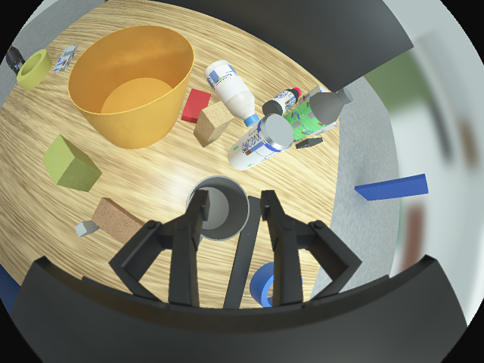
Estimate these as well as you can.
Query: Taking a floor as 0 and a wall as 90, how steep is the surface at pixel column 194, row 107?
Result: 0°
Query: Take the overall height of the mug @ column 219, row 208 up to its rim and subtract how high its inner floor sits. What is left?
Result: 67mm
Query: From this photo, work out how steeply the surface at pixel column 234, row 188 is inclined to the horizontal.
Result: 86°
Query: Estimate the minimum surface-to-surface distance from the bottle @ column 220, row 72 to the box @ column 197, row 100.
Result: 9mm
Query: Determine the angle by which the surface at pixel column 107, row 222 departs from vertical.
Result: 90°
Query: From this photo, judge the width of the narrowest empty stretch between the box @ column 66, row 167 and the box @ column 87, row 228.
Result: 48mm
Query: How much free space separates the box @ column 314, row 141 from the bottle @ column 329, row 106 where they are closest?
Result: 7mm
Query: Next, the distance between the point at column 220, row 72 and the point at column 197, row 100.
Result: 70mm
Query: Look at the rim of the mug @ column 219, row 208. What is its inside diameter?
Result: 85mm
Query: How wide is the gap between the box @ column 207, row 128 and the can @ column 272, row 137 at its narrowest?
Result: 29mm
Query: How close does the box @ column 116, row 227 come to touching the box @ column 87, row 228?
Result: 8mm
